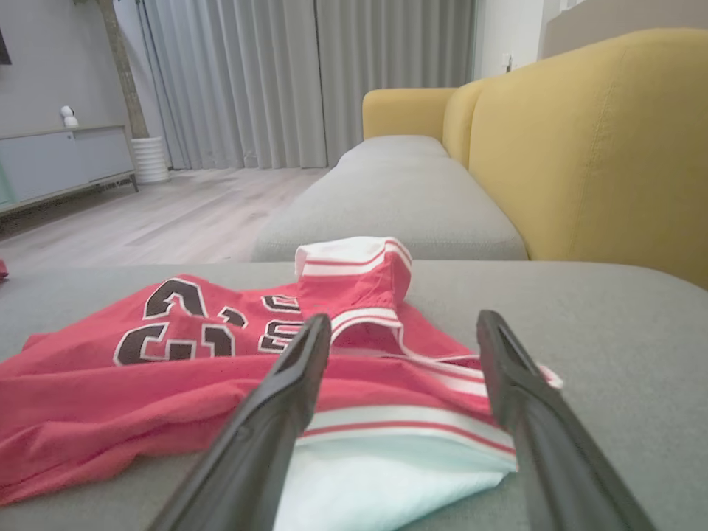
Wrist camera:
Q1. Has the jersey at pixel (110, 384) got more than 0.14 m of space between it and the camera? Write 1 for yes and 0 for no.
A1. 1

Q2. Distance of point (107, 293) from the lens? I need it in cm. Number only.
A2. 44.9

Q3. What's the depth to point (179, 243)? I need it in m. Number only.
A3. 1.835

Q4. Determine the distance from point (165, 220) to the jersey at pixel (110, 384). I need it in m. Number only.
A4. 2.211

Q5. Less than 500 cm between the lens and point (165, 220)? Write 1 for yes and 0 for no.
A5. 1

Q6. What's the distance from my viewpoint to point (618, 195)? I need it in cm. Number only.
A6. 53.3

